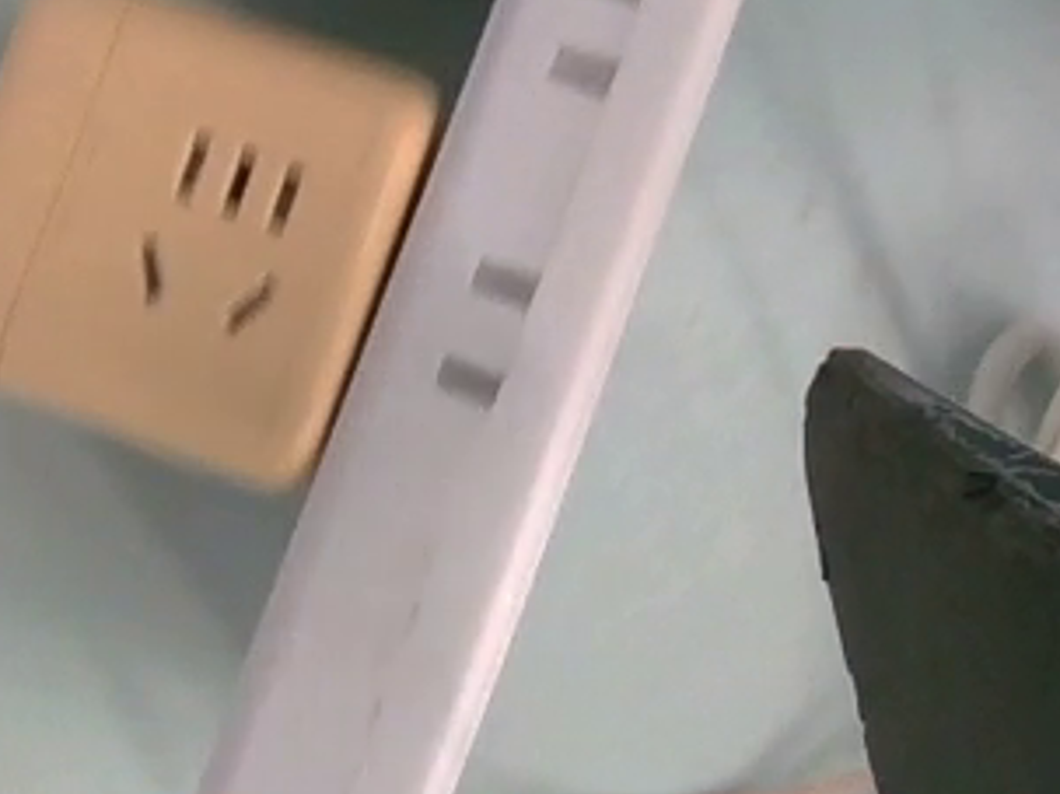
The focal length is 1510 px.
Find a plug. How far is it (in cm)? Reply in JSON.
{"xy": [183, 187], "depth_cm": 19.5}
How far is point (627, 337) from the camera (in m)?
0.28
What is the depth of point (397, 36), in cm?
26.8
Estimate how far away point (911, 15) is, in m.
0.29
